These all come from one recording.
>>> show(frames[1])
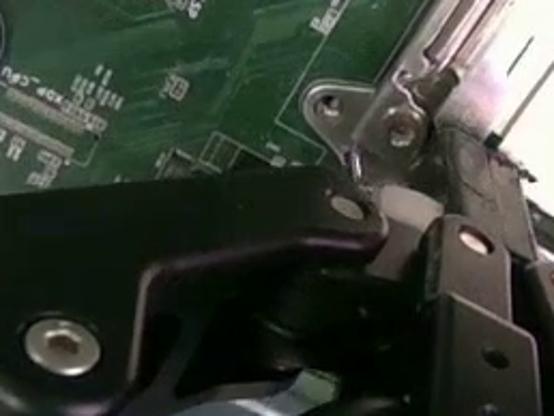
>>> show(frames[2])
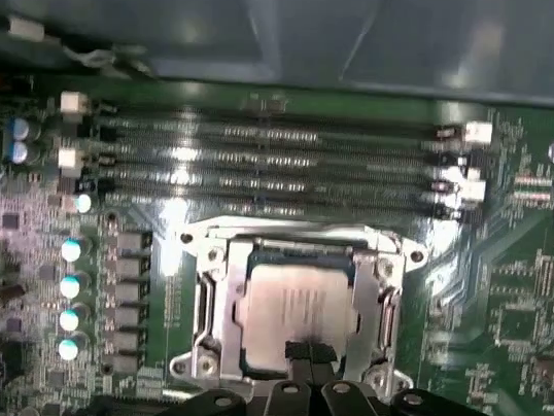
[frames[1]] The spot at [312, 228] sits 10 cm from the camera.
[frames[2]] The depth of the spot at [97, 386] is 18 cm.
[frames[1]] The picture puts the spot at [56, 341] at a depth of 7 cm.
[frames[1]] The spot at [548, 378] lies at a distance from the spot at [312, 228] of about 3 cm.
